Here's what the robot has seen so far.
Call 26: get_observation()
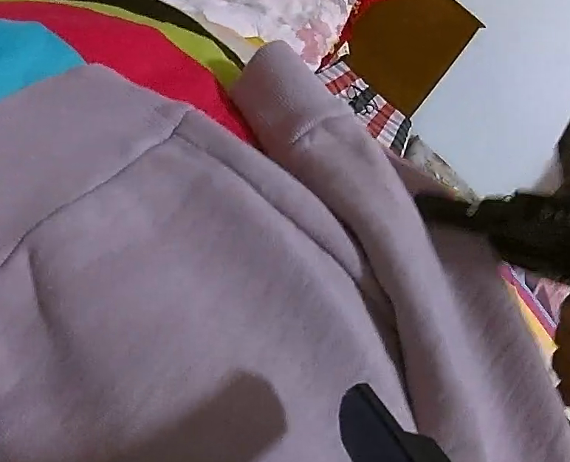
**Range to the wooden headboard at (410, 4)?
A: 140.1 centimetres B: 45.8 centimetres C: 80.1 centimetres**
A

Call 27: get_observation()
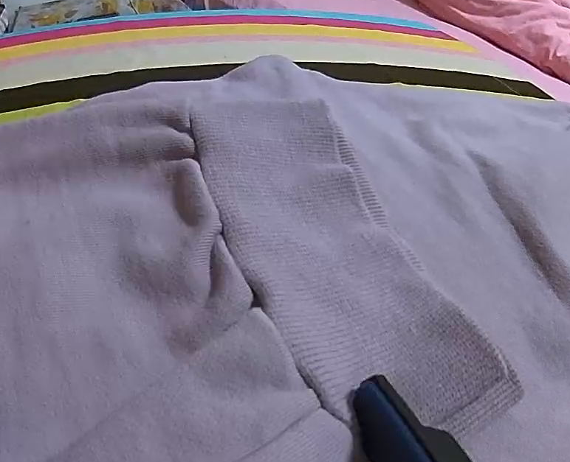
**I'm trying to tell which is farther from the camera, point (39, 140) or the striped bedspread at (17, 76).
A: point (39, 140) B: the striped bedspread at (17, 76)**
B

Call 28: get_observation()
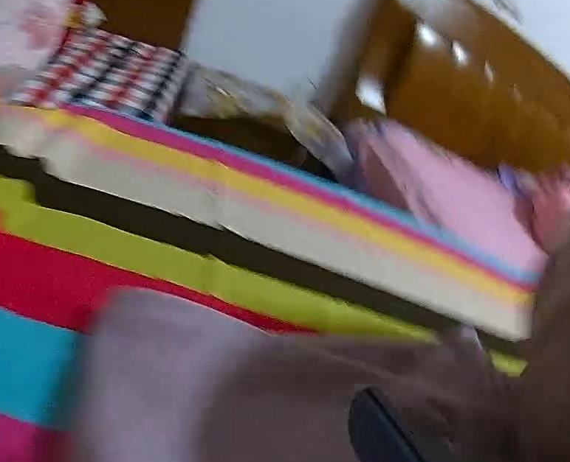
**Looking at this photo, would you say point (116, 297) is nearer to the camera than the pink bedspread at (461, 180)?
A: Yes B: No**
A

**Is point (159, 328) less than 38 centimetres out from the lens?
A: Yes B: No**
A

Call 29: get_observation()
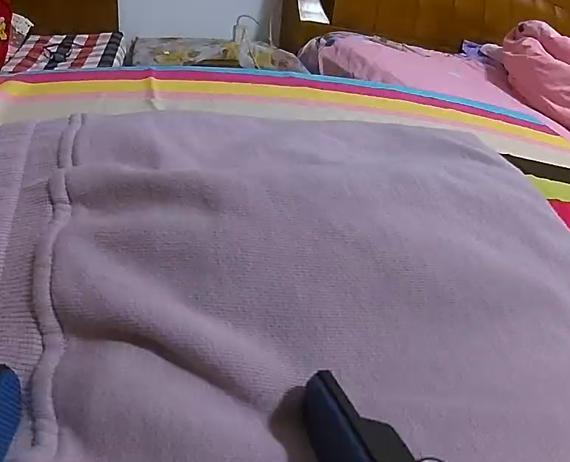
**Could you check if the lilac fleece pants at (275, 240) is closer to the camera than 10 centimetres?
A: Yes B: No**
B

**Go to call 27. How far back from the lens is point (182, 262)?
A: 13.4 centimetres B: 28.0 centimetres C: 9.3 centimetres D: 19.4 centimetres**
A

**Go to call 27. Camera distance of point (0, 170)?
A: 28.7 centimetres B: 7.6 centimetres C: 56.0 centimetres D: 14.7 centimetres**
D

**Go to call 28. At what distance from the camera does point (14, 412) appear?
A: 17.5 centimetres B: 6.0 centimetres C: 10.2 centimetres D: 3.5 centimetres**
A

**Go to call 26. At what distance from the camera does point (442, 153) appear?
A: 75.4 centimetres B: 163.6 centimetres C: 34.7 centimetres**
B

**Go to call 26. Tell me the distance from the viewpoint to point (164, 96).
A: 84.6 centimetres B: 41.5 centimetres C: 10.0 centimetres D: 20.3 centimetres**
D

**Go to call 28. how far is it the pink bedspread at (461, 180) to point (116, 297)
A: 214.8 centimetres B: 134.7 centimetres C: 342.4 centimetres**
B

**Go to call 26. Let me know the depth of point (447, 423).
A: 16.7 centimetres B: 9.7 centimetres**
A

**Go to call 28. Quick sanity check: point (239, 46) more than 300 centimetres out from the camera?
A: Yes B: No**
B

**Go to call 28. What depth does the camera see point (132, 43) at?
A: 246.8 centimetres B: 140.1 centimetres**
B

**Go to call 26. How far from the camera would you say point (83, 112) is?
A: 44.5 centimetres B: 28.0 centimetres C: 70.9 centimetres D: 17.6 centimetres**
D

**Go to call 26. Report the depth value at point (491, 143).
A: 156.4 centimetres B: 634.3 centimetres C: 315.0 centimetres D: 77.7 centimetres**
A

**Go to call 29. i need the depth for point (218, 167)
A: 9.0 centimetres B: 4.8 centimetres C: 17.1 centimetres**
C

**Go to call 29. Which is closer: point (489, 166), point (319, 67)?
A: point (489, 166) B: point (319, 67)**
A

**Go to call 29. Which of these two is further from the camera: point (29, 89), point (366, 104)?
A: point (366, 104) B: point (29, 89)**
A

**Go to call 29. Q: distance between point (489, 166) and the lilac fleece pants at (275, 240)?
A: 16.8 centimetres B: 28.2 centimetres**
A

